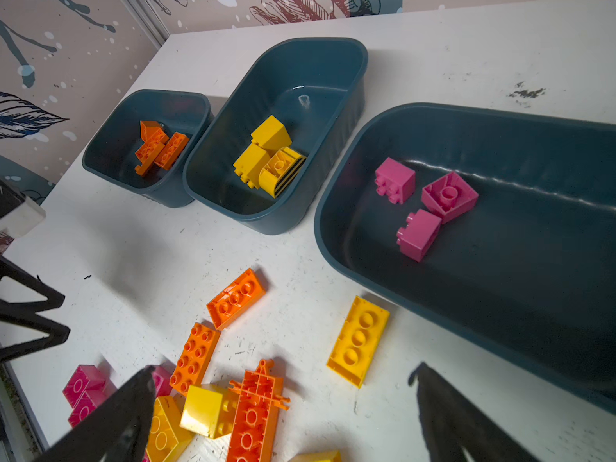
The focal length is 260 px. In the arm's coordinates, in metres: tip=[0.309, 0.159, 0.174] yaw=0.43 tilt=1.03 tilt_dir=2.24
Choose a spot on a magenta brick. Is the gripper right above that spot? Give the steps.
Magenta brick: at (416, 237)
Spot straight below the gripper: (351, 384)
Gap right in the image ~ 0.071 m
Gap up in the image ~ 0.102 m
Image right, in the arm's axes = (cos(yaw), sin(yaw)) = (cos(0.43), sin(0.43)) = (0.909, 0.417)
Image up, in the arm's axes = (-sin(yaw), cos(yaw)) = (-0.417, 0.909)
Move = gap right * image right + gap up * image up = 0.071 * (0.909, 0.417) + 0.102 * (-0.417, 0.909) = (0.022, 0.122) m
Target = tip + move = (0.309, 0.159) + (0.022, 0.122) = (0.331, 0.281) m
Length of the move = sqrt(0.022**2 + 0.122**2) = 0.124 m
Lined up (within 0.02 m)? 0.124 >= 0.02, so no
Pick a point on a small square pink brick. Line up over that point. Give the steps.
Small square pink brick: at (93, 396)
Spot straight below the gripper: (351, 384)
Gap right in the image ~ -0.290 m
Gap up in the image ~ -0.008 m
Image right, in the arm's axes = (cos(yaw), sin(yaw)) = (cos(0.43), sin(0.43)) = (0.909, 0.417)
Image up, in the arm's axes = (-sin(yaw), cos(yaw)) = (-0.417, 0.909)
Move = gap right * image right + gap up * image up = -0.290 * (0.909, 0.417) + (-0.008) * (-0.417, 0.909) = (-0.260, -0.128) m
Target = tip + move = (0.309, 0.159) + (-0.260, -0.128) = (0.049, 0.031) m
Length of the move = sqrt((-0.260)**2 + (-0.128)**2) = 0.290 m
Lined up before the move (within 0.02 m)? 0.290 >= 0.02, so no
